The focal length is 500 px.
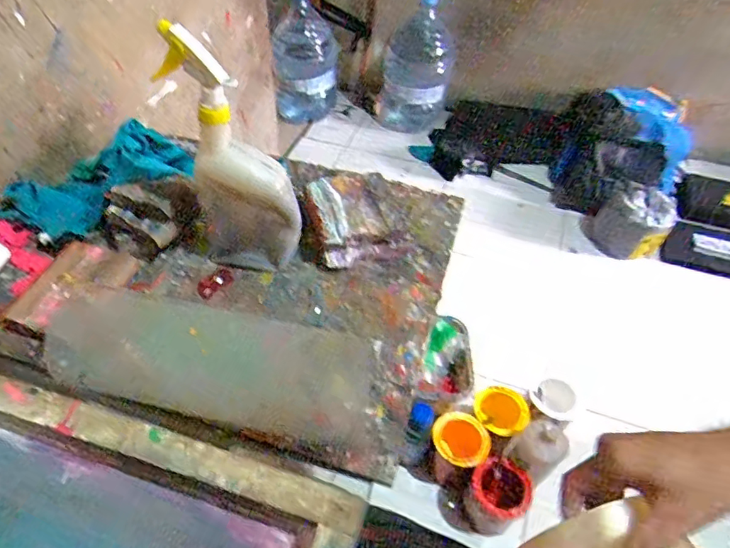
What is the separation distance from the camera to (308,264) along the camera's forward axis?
0.625 meters

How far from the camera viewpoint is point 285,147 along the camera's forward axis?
5.679ft

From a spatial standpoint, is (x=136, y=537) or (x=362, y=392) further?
(x=362, y=392)

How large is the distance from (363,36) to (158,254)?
135.9 centimetres

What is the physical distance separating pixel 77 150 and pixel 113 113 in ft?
0.297

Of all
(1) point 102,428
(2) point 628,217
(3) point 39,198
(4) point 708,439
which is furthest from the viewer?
(2) point 628,217

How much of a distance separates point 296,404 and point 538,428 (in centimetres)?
63.8

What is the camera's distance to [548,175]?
1672mm

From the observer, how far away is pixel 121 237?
1.965 feet

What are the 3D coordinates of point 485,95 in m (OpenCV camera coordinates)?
(0.417, -0.625, 1.805)

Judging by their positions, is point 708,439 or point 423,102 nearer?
point 708,439

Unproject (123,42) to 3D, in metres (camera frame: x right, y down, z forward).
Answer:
(-0.369, -0.354, 0.742)

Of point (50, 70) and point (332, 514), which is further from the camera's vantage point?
point (50, 70)

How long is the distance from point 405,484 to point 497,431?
225mm

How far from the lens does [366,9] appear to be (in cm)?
166.7

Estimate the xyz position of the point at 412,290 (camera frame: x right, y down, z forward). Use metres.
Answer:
(0.055, 0.019, 0.608)

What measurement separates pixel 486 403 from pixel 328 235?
66.4 cm

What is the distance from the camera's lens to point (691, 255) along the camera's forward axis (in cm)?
147.2

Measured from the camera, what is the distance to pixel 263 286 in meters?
0.592

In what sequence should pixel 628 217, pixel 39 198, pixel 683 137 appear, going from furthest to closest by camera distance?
pixel 683 137
pixel 628 217
pixel 39 198

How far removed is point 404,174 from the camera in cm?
167.7

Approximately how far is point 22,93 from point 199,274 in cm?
32.9

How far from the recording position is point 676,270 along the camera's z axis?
1471mm
